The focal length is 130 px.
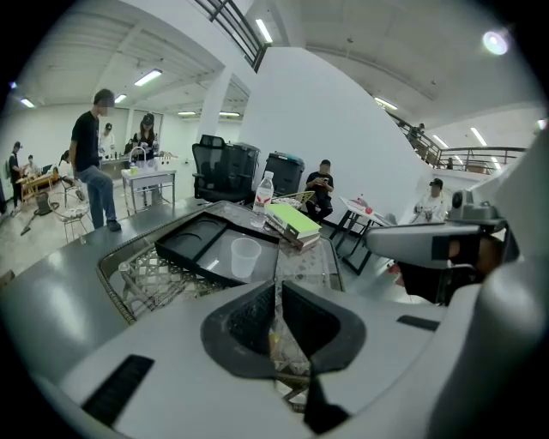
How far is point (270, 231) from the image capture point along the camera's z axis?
1.805 ft

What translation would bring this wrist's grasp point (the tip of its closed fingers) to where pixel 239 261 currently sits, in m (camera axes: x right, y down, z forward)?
(-0.086, 0.035, 0.152)

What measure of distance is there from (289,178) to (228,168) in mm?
890

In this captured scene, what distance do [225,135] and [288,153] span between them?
11.084 feet

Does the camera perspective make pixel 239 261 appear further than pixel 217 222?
No

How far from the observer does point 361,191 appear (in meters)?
2.27

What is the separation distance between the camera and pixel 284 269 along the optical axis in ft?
1.22

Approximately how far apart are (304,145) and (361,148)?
109.0 centimetres

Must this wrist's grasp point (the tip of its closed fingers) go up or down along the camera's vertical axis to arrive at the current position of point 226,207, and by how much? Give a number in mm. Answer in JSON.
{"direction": "up", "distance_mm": 117}

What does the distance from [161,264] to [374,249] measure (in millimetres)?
408

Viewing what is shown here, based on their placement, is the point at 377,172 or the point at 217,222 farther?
the point at 377,172

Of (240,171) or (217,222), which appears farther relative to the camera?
(240,171)

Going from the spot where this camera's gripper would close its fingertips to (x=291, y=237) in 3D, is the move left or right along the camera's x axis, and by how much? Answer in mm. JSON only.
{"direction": "right", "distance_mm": 49}

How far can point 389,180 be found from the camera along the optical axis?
2.04 metres

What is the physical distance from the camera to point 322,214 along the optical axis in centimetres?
204.9

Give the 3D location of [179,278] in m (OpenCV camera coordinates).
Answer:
(-0.220, 0.134, 0.240)

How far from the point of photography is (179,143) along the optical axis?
14.380 feet

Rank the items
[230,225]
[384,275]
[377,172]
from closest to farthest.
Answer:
[230,225]
[384,275]
[377,172]

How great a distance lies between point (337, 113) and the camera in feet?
6.23

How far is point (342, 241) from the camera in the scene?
139.4 cm

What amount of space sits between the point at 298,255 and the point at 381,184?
2718 mm

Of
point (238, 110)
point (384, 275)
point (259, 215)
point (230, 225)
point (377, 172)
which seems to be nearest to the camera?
point (230, 225)

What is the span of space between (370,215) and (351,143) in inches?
65.08

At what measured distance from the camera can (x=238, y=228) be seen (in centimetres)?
44.6

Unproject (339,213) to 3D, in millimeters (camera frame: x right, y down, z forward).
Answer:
(1293, -117, 2524)

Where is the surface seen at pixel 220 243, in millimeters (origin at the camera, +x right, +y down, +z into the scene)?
(-168, 71, 371)

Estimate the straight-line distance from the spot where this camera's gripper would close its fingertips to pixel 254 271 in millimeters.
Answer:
235
